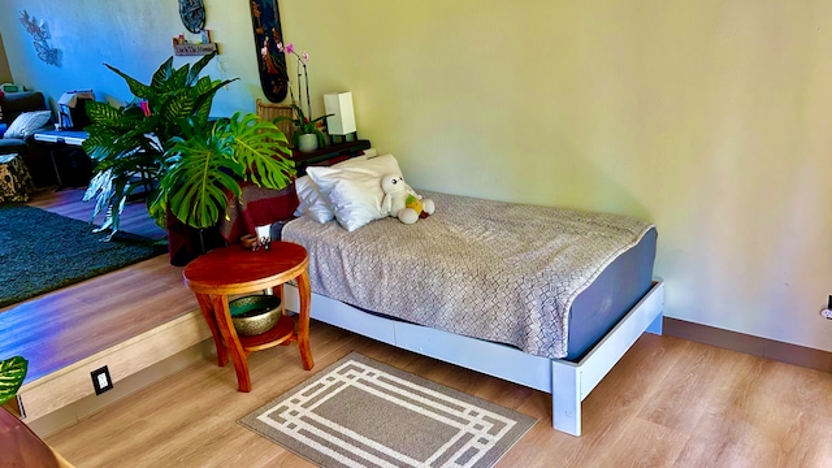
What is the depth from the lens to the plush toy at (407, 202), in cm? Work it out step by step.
Edges: (382, 177), (430, 215)
Actual size parallel to the image plane ≈ 30.7 cm
Size in pixels = √((430 − 382)² + (215 − 177)²) = 61 px
Focal length ≈ 590 px
Distance = focal length × actual size ÷ size in pixels = 590 × 30.7 ÷ 61 = 296.9 cm
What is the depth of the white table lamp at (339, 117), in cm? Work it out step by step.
Edges: (339, 92), (346, 138)
Actual size parallel to the image plane ≈ 28.3 cm
Size in pixels = √((346 − 339)² + (138 − 92)²) = 47 px
Distance = focal length × actual size ÷ size in pixels = 590 × 28.3 ÷ 47 = 355.3 cm
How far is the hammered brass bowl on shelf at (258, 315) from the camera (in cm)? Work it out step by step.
Edges: (230, 314), (282, 314)
Actual size parallel to the image plane ≈ 23.8 cm
Size in pixels = 282 − 230 = 52 px
Distance = focal length × actual size ÷ size in pixels = 590 × 23.8 ÷ 52 = 270.0 cm
